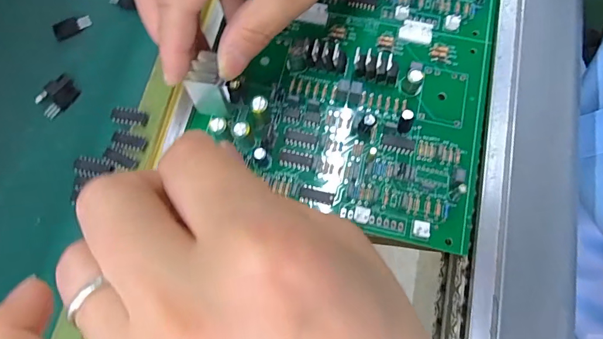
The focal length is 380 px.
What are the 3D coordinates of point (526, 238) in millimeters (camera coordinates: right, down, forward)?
(112, 34, 190)

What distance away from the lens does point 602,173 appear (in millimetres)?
228

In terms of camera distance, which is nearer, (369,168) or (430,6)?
(369,168)

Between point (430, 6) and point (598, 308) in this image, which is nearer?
point (430, 6)

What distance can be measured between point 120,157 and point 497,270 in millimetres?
200

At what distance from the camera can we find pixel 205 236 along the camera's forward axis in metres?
0.08

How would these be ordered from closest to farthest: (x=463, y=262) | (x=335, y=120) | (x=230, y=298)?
(x=230, y=298) < (x=463, y=262) < (x=335, y=120)

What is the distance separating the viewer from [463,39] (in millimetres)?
234

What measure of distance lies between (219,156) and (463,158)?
158mm

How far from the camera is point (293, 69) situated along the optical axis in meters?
0.23

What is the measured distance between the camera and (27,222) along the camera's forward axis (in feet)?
0.65

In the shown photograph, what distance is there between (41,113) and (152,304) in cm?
19.3

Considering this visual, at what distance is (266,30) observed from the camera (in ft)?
0.57

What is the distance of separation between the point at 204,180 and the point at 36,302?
5.3 cm

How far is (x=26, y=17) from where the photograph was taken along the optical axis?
23.7 centimetres

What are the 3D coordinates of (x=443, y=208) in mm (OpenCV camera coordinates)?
(76, 21, 206)

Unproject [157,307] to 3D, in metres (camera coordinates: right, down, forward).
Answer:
(-0.029, 0.028, 0.076)

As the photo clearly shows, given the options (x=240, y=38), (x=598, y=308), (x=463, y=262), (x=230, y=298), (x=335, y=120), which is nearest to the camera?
(x=230, y=298)

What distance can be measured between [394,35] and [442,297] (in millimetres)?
161

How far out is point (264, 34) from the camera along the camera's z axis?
0.18m

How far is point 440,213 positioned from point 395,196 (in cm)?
2.6

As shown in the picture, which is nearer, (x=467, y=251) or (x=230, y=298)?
(x=230, y=298)

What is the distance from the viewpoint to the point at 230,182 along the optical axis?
9.2 centimetres
